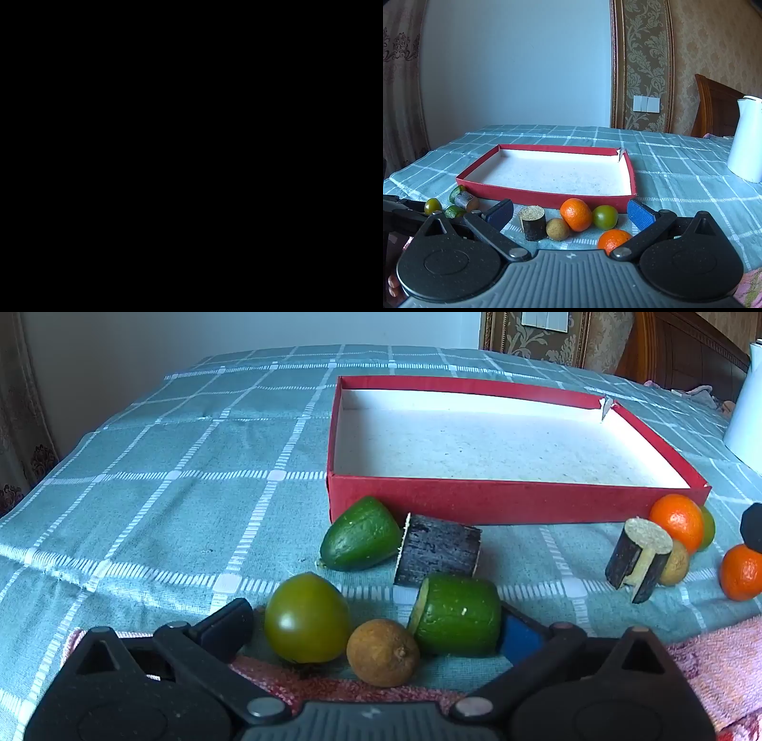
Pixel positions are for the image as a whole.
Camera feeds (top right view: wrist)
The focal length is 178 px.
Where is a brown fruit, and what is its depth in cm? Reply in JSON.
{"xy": [557, 229], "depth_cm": 20.2}
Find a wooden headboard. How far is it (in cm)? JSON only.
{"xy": [715, 106], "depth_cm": 86.7}
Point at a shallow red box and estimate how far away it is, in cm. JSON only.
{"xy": [544, 197], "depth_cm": 25.5}
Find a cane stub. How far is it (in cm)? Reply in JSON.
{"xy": [533, 223], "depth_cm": 19.9}
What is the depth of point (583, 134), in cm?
64.2
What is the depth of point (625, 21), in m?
0.715
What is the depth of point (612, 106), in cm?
88.7
